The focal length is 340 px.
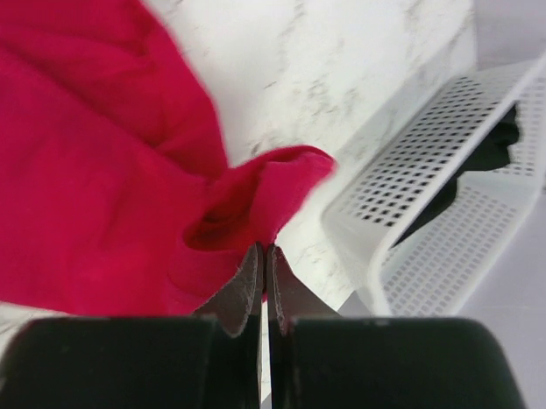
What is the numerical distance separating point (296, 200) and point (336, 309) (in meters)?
0.36

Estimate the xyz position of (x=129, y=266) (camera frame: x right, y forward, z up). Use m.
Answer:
(-0.102, 0.242, -0.044)

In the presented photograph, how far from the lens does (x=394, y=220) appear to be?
0.30 meters

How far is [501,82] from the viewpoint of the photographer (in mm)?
369

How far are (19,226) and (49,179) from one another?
0.107ft

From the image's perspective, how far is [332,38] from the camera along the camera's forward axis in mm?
310

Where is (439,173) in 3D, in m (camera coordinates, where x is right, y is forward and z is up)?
(0.146, 0.300, 0.027)

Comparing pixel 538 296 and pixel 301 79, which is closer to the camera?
pixel 301 79

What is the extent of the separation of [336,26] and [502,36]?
10.34 inches

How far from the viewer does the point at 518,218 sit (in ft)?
1.67

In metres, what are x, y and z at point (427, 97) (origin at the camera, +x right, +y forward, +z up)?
(0.194, 0.430, 0.134)

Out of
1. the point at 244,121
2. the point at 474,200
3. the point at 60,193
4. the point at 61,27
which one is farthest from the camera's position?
the point at 474,200

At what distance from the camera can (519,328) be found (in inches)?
16.97

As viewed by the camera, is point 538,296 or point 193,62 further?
point 538,296

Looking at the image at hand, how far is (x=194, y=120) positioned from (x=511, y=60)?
1.419 feet

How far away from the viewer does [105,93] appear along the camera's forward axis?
213 millimetres

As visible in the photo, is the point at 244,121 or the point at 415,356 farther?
the point at 244,121

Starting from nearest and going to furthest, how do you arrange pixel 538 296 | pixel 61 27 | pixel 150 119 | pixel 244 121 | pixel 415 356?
pixel 415 356, pixel 61 27, pixel 150 119, pixel 244 121, pixel 538 296

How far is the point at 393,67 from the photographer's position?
0.37 metres

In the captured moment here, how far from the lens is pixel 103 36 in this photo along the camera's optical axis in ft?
0.66

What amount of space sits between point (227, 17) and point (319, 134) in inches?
5.47

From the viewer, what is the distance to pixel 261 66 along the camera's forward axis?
0.908ft
